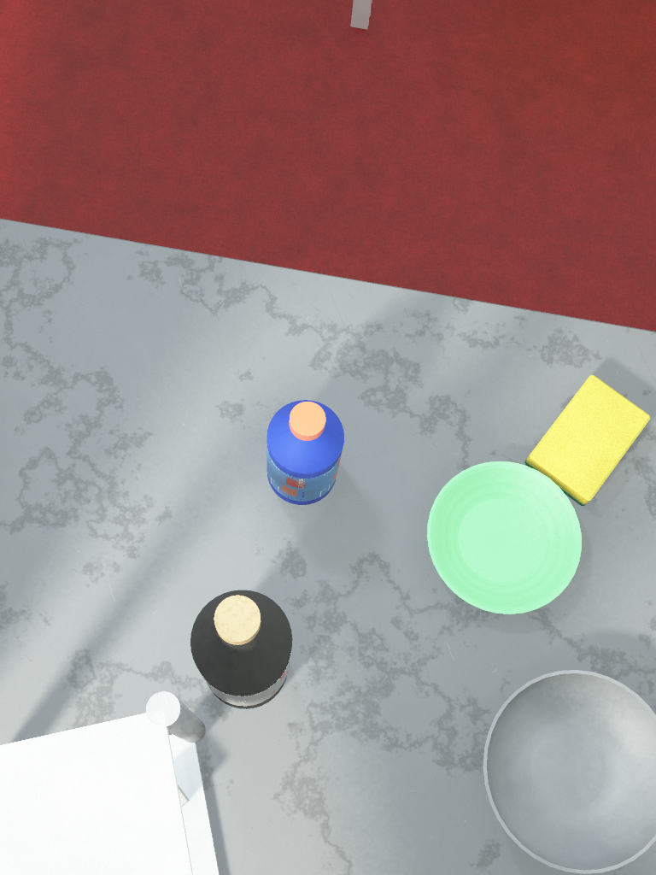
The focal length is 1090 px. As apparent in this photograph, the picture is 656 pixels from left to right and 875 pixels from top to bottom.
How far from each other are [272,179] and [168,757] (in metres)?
1.63

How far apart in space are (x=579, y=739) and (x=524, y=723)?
0.05m

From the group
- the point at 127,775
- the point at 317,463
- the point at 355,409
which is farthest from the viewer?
the point at 355,409

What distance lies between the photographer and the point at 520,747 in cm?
98.0

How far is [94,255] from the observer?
1109mm

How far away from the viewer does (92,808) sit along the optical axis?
2.216ft

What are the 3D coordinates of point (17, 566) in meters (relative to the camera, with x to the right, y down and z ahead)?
(-0.287, 0.119, 1.010)

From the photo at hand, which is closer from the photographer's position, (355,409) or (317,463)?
(317,463)

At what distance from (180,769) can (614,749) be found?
38.7cm

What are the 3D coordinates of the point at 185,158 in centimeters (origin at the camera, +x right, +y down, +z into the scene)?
(-28.0, -55.0, 215.8)

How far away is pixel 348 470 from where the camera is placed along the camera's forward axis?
1.05m

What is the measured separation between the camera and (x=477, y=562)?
1030mm

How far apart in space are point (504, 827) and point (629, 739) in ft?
0.48

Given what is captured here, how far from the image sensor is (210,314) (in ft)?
3.60

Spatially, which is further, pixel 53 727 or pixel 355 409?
pixel 355 409

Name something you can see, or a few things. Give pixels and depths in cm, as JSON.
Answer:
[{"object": "plate", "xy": [504, 537], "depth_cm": 103.8}, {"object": "bowl", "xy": [574, 771], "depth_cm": 97.7}]

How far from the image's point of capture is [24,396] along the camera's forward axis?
1.06 m

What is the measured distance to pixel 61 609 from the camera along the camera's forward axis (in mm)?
1001
